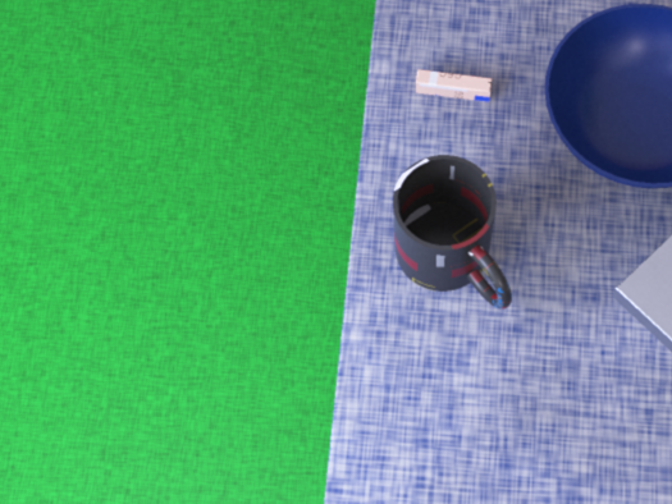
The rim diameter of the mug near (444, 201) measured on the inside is 6.4cm.
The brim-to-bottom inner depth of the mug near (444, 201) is 7.6cm.
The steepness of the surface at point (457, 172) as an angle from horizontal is 90 degrees.
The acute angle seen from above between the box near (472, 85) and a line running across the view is 10 degrees.
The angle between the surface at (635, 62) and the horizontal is 38 degrees.
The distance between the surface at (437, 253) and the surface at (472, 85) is 17.5cm.
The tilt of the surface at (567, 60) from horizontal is 62 degrees.
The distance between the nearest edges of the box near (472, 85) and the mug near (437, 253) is 9.0cm.
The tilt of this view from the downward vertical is 21 degrees.
